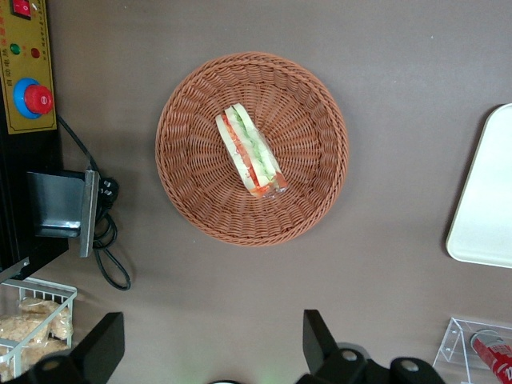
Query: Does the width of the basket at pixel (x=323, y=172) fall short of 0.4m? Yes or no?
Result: Yes
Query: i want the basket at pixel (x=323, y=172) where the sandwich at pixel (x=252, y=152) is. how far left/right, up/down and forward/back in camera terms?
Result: Left 0.111m; up 0.022m; back 0.072m
